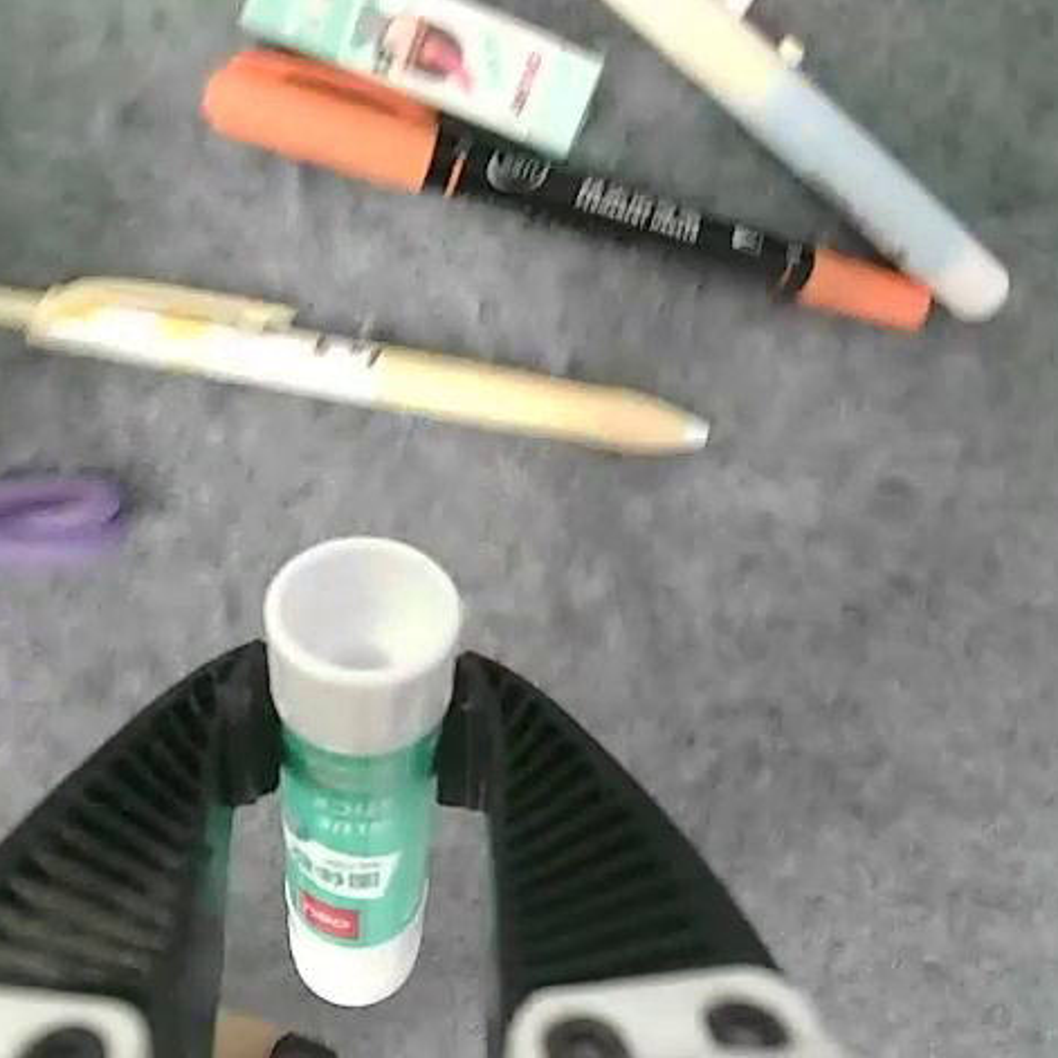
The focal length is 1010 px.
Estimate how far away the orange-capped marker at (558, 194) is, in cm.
19.6
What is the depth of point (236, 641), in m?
0.233
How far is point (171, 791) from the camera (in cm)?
10.2
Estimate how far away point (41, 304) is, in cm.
20.2
